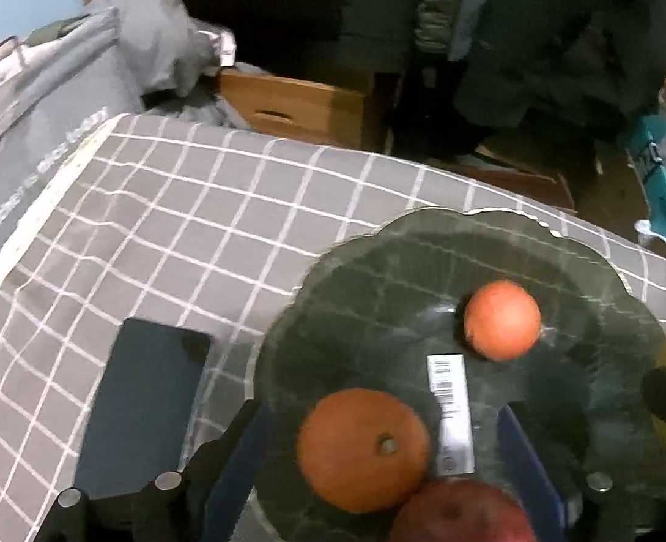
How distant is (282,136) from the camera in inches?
30.39

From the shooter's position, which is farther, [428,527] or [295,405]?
[295,405]

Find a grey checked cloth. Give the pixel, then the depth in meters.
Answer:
(170, 236), 0.273 meters

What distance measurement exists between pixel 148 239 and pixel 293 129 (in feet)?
1.808

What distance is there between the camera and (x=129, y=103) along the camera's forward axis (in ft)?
1.183

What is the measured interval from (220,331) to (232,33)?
0.755 meters

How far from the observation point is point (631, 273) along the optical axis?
0.747 feet

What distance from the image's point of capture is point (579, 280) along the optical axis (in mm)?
203

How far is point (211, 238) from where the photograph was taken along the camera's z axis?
10.71 inches

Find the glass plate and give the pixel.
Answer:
(599, 283)

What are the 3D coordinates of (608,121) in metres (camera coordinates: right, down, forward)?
(0.395, -0.237, 0.414)

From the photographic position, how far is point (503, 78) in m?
0.372

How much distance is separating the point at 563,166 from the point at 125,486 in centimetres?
84.5

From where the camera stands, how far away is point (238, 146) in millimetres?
298

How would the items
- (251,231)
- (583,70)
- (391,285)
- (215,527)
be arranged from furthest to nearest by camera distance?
(583,70) → (251,231) → (391,285) → (215,527)

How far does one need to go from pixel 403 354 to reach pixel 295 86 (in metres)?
0.613

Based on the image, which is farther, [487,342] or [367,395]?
[487,342]

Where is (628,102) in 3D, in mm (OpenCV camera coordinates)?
(401, -254, 368)

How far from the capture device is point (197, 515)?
0.061 metres
